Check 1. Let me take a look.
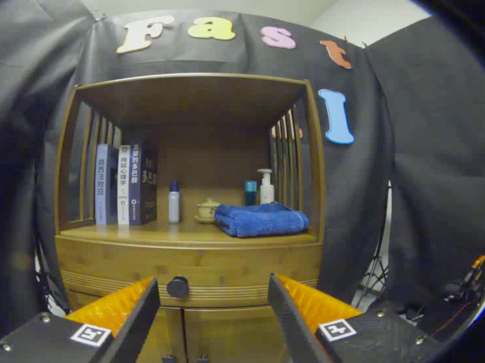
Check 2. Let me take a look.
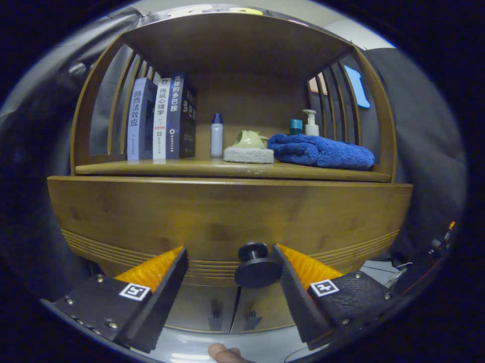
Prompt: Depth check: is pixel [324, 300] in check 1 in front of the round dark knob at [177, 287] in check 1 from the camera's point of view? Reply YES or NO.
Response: YES

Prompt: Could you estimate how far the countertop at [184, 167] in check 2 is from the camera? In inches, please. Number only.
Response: 6.4

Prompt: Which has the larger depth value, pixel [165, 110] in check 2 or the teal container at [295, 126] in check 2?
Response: teal container at [295, 126] in check 2

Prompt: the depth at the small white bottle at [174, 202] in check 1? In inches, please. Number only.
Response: 23.7

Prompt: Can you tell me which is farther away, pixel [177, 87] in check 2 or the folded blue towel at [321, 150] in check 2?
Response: pixel [177, 87] in check 2

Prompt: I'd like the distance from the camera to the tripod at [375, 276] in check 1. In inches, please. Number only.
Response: 40.9

